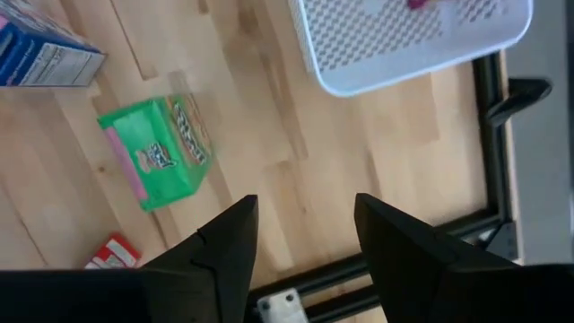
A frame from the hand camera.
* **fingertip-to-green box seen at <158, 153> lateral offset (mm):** left by 98
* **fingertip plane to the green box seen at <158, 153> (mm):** 92
